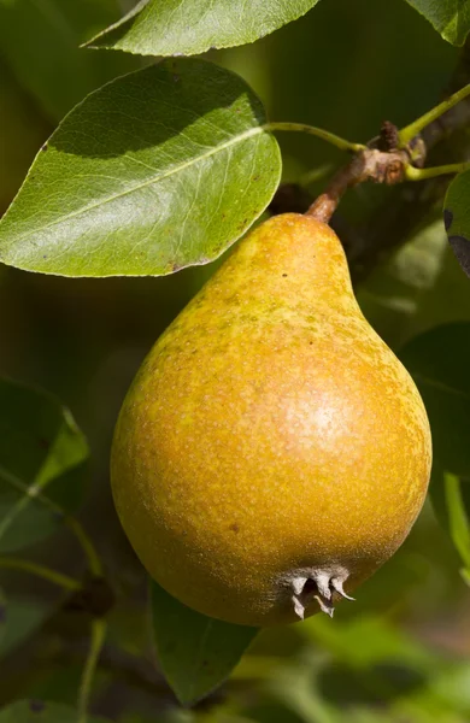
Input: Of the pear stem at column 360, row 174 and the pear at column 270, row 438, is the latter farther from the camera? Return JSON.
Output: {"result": false}
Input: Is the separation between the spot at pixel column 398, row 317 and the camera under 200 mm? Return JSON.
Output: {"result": false}
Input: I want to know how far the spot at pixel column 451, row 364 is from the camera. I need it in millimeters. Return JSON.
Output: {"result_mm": 366}
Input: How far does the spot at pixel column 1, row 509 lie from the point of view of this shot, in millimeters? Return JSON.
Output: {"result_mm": 392}
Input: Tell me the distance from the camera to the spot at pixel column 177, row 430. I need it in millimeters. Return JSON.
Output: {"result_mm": 295}
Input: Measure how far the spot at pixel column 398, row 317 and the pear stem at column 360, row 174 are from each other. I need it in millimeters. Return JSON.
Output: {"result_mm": 115}
